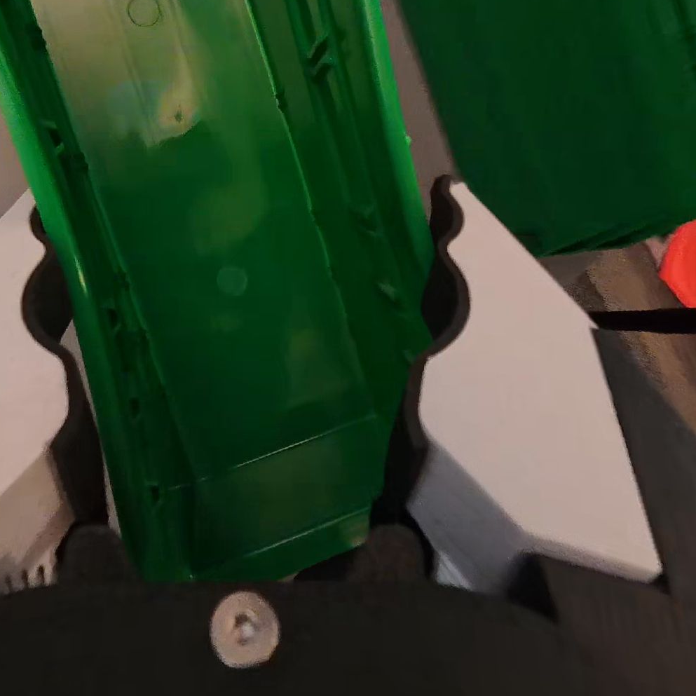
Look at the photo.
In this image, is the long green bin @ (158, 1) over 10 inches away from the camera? nope
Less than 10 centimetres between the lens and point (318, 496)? nope
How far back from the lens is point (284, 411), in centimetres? 21.1 centimetres
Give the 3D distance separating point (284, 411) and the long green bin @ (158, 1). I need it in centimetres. 15.4 centimetres
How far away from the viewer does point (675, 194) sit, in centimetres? 31.2 centimetres
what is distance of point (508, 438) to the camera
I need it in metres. 0.078 metres
